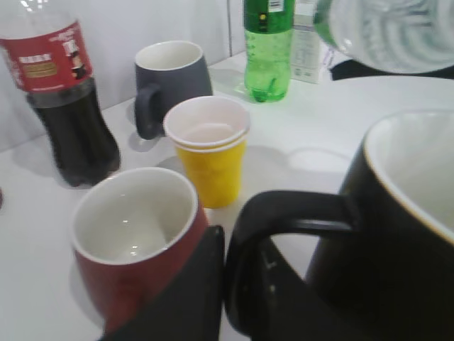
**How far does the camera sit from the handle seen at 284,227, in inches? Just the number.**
3.5

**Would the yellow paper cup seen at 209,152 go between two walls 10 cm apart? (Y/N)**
Y

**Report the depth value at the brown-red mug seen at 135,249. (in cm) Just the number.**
26.9

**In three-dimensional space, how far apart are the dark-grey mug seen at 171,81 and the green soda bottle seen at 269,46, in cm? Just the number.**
12.6

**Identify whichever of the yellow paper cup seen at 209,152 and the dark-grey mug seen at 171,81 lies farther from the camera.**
dark-grey mug

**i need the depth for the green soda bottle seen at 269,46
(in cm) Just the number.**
40.7

